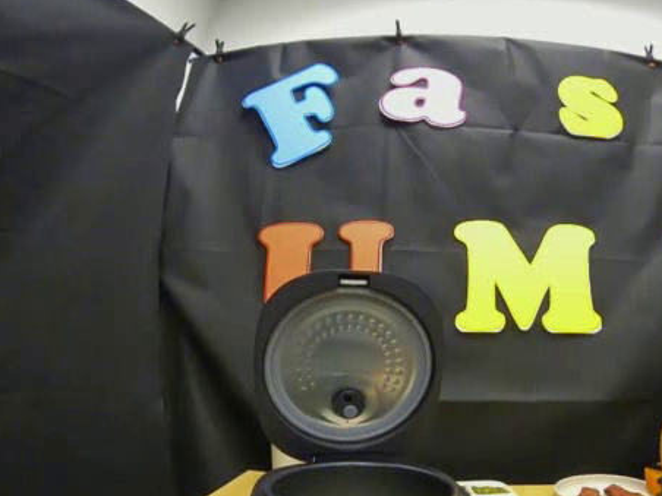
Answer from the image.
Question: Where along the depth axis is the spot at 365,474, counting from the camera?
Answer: 0.450 m

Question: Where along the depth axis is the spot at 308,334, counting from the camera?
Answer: 0.496 m

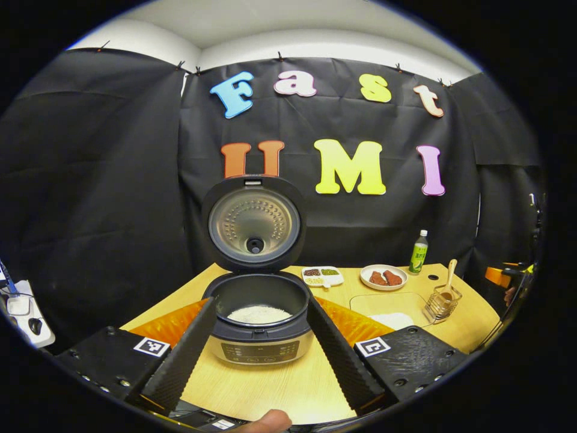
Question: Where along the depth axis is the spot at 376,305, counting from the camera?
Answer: 0.479 m

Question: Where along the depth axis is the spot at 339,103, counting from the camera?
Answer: 0.801 m

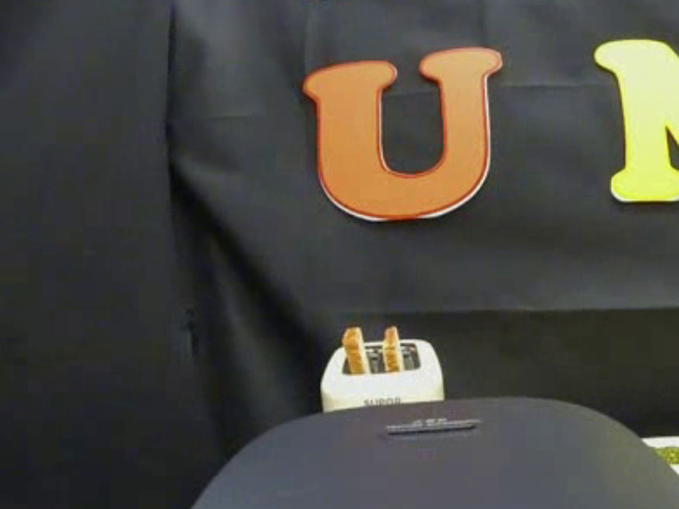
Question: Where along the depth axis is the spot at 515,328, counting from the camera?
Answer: 0.733 m

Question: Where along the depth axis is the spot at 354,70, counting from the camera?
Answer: 0.835 m

